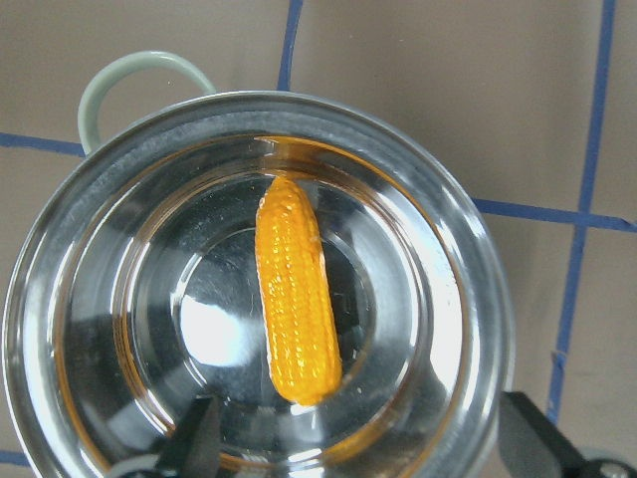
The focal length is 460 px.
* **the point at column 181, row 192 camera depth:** 0.277 m
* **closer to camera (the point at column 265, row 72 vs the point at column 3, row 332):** the point at column 3, row 332
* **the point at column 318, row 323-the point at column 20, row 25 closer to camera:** the point at column 318, row 323
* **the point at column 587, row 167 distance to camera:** 0.348 m
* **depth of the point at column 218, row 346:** 0.315 m
